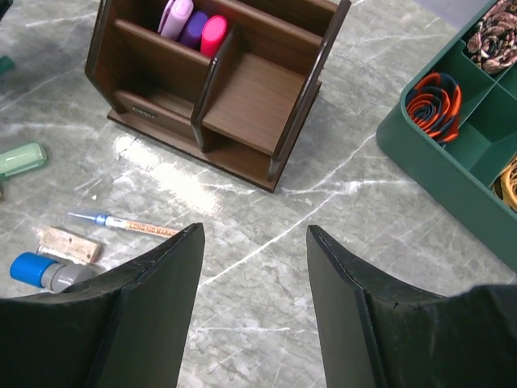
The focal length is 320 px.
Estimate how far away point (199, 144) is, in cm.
31.5
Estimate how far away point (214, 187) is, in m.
0.35
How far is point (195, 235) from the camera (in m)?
0.14
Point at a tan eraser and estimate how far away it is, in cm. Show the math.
Position in the image: (65, 244)
Edges: (41, 237), (98, 256)
Size in the image = √((98 − 41)² + (256 − 237)²) = 60 px
Physical size ≈ 5.8 cm
Depth = focal length × physical size / size in the image = 320 × 5.8 / 60 = 30.9 cm
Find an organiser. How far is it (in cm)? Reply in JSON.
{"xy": [232, 109], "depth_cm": 27.6}
